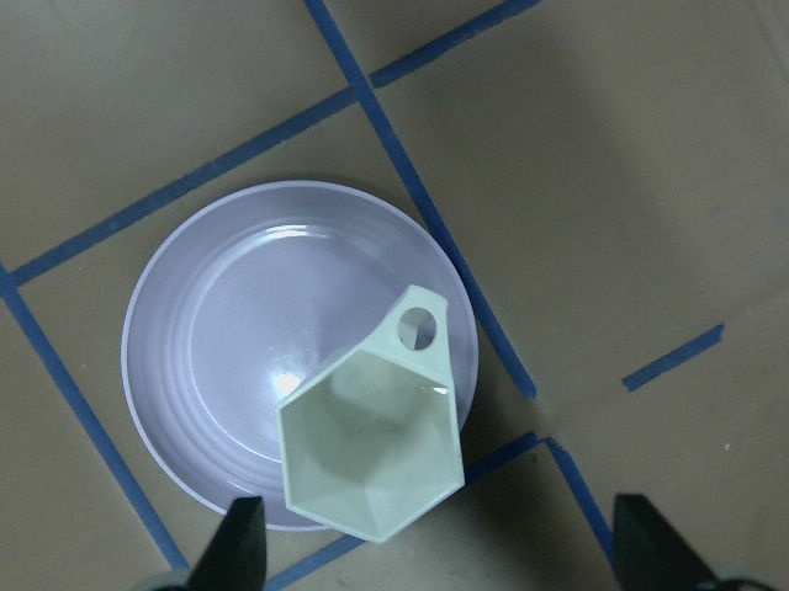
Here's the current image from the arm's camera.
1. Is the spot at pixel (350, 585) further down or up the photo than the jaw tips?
down
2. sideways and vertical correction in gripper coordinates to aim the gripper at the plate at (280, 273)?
82 mm left / 53 mm up
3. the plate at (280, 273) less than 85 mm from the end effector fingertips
no
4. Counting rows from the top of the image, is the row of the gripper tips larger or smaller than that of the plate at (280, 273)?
larger
